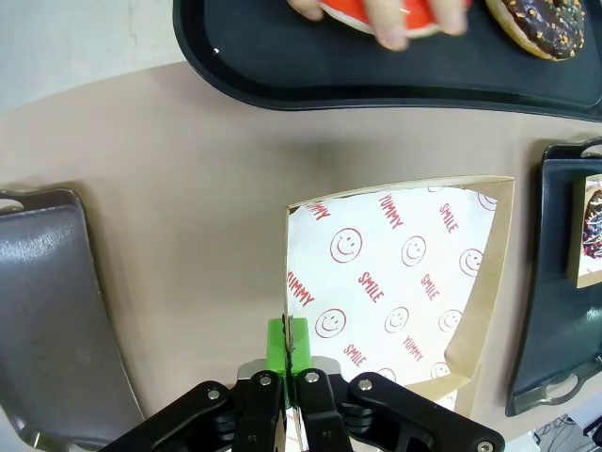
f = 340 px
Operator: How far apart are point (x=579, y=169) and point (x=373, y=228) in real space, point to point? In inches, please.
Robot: approximately 15.7 in
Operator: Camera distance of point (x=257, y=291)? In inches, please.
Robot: approximately 13.5 in
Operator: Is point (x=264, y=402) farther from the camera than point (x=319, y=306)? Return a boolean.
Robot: false
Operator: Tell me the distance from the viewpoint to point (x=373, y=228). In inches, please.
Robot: approximately 6.2 in
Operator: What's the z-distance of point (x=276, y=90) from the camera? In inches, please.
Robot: approximately 11.6 in
